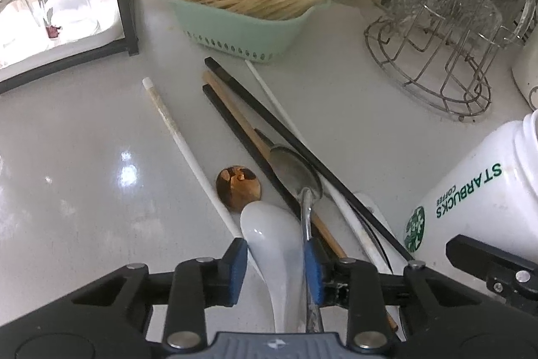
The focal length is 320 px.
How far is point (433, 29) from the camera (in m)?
0.352
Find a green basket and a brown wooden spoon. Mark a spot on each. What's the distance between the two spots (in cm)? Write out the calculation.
Green basket: pixel (245, 21), depth ≈ 22.1 cm
Brown wooden spoon: pixel (239, 182), depth ≈ 20.9 cm
Difference across the image ≈ 12.1 cm
Depth difference = 22.1 - 20.9 = 1.2 cm
Total distance = √(difference across the image² + depth difference²) = √(12.1² + 1.2²) = 12.2 cm
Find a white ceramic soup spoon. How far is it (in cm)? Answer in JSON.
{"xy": [274, 241], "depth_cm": 16.0}
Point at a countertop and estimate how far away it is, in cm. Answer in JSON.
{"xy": [68, 169], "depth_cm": 20.4}
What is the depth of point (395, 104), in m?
0.283
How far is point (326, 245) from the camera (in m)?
0.201
